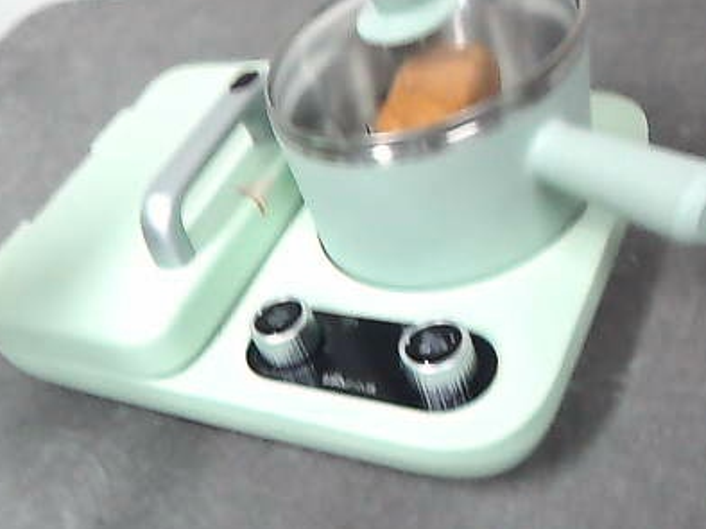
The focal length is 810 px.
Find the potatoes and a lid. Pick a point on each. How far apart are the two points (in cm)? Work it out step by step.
Potatoes: at (441, 86), depth ≈ 37.5 cm
Lid: at (445, 42), depth ≈ 38.9 cm
Gap across the image ≈ 2.7 cm
Depth gap = 38.9 - 37.5 = 1.4 cm
Straight-line distance = sqrt(gap across the image^2 + depth gap^2) = sqrt(2.7^2 + 1.4^2) = 3.0 cm
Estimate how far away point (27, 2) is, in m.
1.096
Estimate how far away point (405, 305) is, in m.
0.412
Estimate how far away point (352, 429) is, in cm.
38.0
